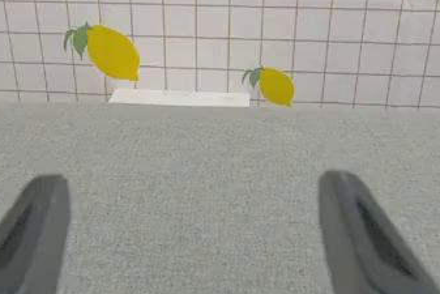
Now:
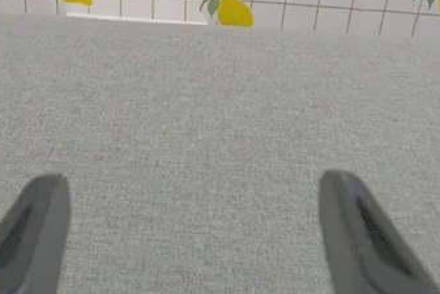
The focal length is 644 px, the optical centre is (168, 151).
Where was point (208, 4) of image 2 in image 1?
[249, 76]
